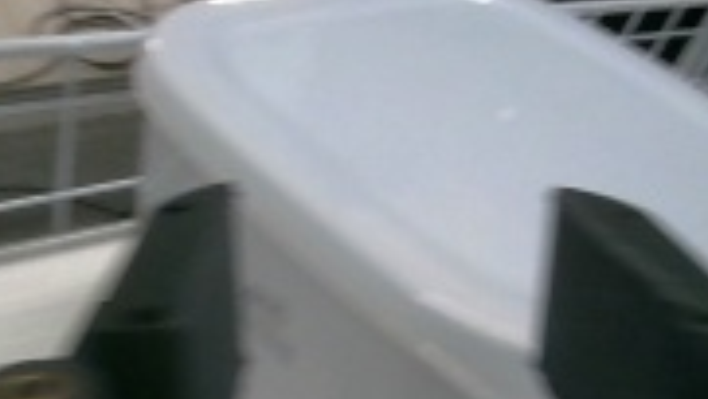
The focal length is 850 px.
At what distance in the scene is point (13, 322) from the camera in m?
0.420

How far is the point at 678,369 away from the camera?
7.9 cm

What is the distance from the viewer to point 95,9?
2096mm

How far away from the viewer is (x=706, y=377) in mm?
78

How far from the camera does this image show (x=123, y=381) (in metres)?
0.088

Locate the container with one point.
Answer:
(428, 201)
